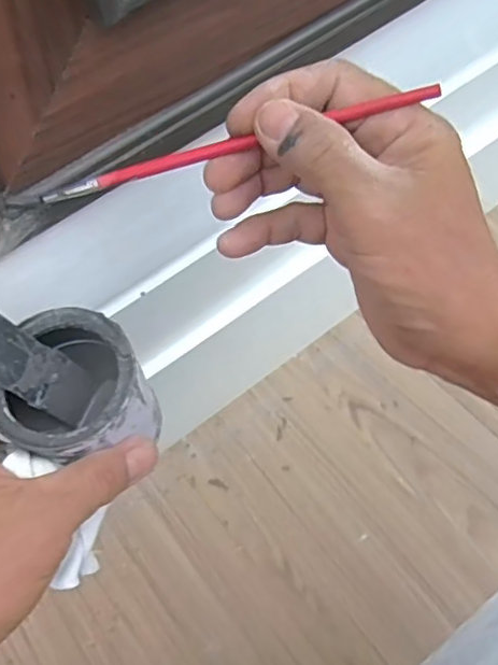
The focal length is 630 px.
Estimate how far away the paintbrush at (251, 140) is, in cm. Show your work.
Edges: (35, 200), (442, 88)
Physical span parallel to the image plane ≈ 18.0 cm
Span in pixels = √((442 - 35)² + (200 - 88)²) = 422 px
Depth = focal length · physical span / span in pixels = 630 · 18.0 / 422 = 26.9 cm
